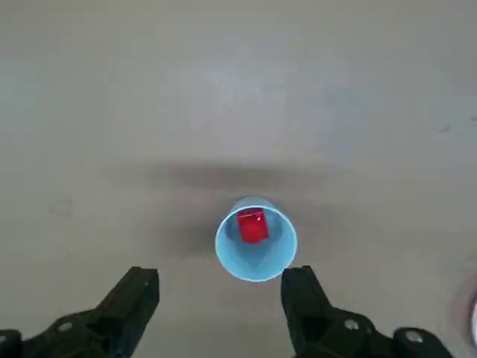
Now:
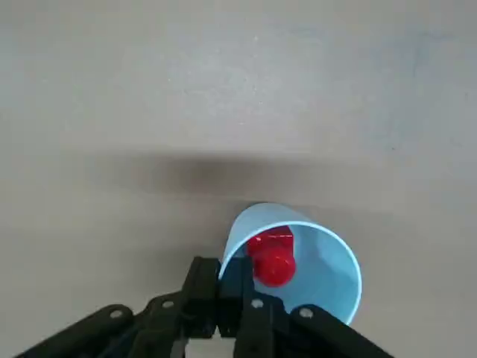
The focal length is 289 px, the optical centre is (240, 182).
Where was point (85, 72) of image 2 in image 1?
[142, 120]
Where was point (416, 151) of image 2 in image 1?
[353, 159]
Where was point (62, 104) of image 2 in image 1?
[128, 139]
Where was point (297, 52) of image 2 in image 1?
[271, 101]
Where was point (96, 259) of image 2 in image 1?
[150, 236]
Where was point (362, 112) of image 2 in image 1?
[316, 136]
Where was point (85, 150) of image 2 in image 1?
[142, 167]
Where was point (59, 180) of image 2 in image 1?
[126, 186]
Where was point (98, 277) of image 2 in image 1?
[151, 249]
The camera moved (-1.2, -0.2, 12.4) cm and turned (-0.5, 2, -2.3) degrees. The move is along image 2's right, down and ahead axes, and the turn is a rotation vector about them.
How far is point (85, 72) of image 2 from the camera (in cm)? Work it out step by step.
In image 1: (142, 120)
Lens distortion: small
Corrected for the turn = (142, 120) rotated by (0.5, -2, 2.3) degrees = (133, 112)
Parallax in x = 133 − 85 = 48 px
Pixels from centre = 133 − 240 = -107 px
Depth = (focal length × move right − pixels from centre × move ahead) ÷ parallax = (289 × (-1.2) − (-107) × 12.4) ÷ 48 = (-346.8 − (-1326.8)) ÷ 48 = 980 ÷ 48 = 20.4 cm
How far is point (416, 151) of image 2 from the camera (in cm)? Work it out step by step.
In image 1: (353, 159)
Lens distortion: small
Corrected for the turn = (353, 159) rotated by (0.5, -2, 2.3) degrees = (342, 161)
Parallax in x = 342 − 416 = -74 px
Pixels from centre = 342 − 240 = 102 px
Depth = (focal length × move right − pixels from centre × move ahead) ÷ parallax = (289 × (-1.2) − 102 × 12.4) ÷ (-74) = (-346.8 − 1264.8) ÷ (-74) = -1611.6 ÷ (-74) = 21.8 cm
